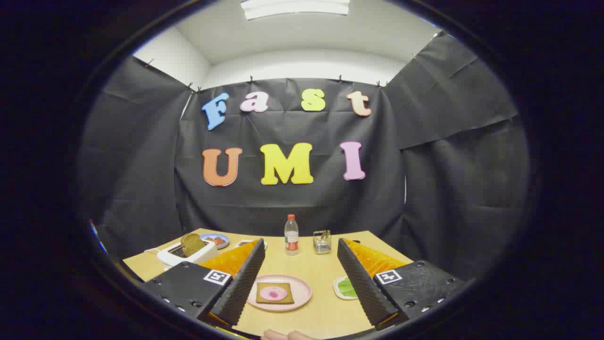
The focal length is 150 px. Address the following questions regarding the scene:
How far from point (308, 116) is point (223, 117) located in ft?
2.258

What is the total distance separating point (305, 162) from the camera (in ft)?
3.436

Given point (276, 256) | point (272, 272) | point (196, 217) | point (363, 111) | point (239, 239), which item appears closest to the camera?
point (272, 272)

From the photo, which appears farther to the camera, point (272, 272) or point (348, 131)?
point (348, 131)

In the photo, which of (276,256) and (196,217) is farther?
(196,217)

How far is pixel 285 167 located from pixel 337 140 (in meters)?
0.431

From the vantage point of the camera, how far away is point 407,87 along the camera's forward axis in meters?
0.832

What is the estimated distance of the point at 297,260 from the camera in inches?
22.23

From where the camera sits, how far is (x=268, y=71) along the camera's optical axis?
109.8cm

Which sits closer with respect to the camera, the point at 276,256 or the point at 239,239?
the point at 276,256

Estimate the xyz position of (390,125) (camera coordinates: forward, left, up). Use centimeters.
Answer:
(106.4, -70.3, 45.5)

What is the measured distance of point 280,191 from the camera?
3.324ft

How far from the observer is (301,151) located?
1051mm

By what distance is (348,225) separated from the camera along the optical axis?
3.376 feet

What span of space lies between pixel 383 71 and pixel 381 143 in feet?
3.697

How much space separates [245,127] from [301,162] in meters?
0.523

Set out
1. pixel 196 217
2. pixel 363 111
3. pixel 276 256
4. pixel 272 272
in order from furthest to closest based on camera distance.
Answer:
pixel 363 111 > pixel 196 217 > pixel 276 256 > pixel 272 272

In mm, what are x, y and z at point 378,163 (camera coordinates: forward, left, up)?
(1044, -535, 85)

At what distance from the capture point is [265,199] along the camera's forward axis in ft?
3.260

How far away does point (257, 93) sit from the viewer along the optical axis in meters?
1.063

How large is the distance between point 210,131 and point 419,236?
6.023 feet

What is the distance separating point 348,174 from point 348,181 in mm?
54

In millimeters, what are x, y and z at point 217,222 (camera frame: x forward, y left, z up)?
(907, 643, -406)
